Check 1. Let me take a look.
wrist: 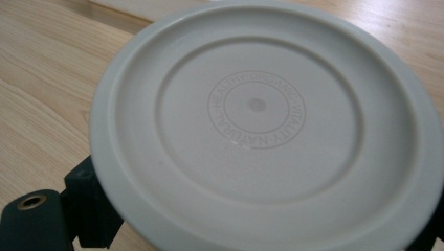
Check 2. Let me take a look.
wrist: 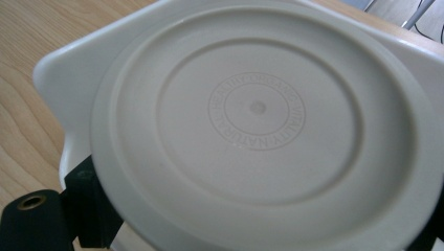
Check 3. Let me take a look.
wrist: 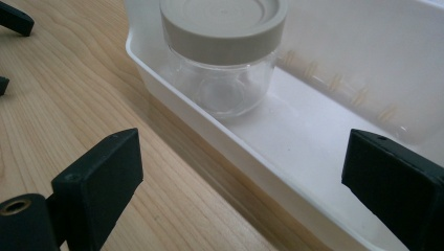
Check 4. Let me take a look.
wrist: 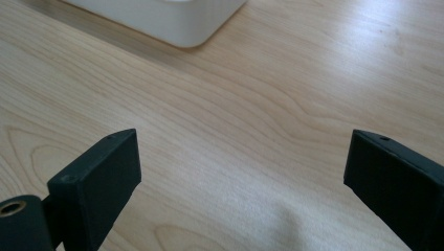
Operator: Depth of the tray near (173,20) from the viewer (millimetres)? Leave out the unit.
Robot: 176
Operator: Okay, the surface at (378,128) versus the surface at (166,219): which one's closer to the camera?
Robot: surface at (166,219)
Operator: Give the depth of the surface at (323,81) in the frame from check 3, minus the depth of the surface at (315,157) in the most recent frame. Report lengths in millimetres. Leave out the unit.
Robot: 70
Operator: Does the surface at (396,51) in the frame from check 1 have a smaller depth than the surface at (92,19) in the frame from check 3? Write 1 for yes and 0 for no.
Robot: 1
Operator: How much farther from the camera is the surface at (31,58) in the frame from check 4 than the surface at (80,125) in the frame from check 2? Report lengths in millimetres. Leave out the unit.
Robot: 92
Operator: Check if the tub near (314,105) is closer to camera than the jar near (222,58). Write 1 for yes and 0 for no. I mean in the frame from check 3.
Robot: 0
